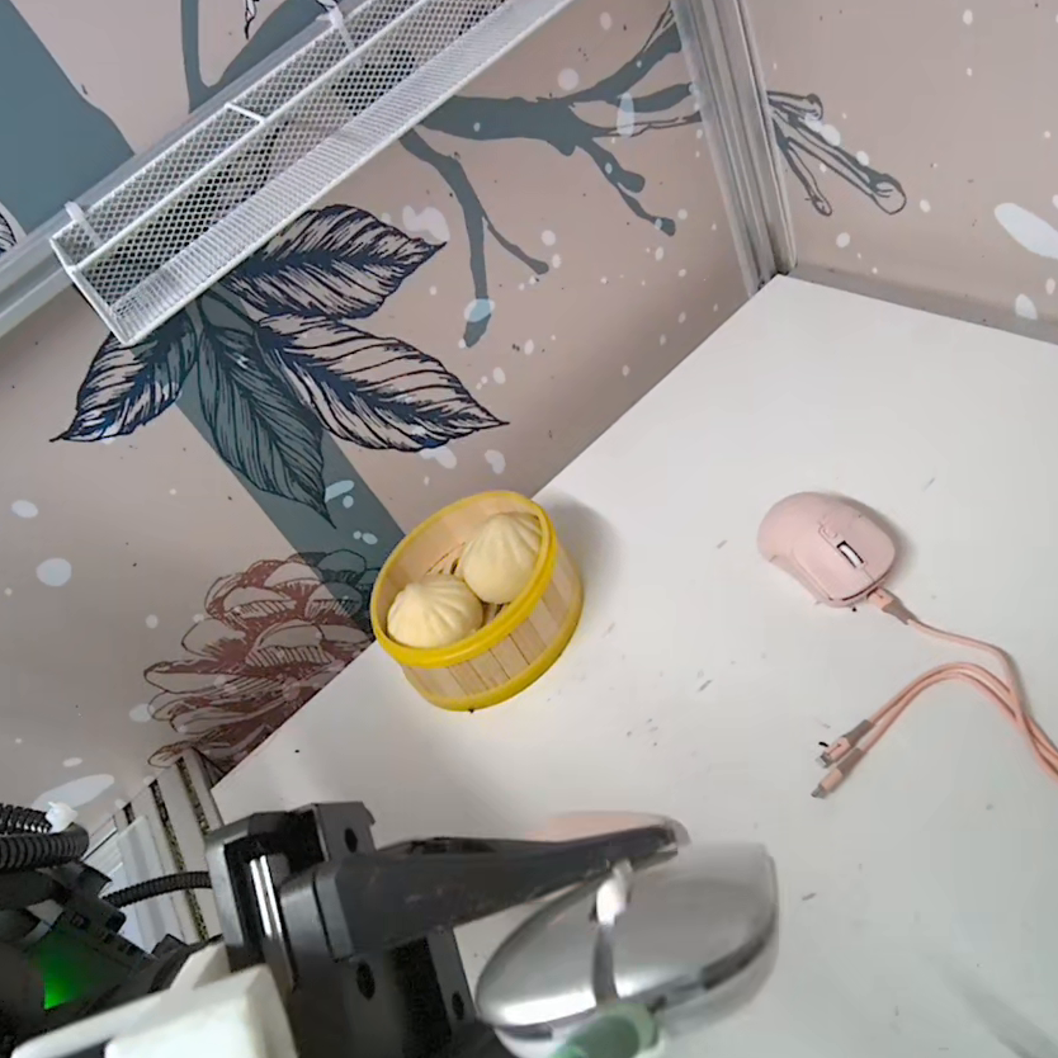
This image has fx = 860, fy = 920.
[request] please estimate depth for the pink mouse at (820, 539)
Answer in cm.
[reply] 57.7 cm
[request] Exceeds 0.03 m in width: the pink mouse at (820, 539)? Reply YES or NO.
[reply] YES
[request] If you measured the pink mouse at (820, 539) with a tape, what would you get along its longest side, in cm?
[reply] 8.9 cm
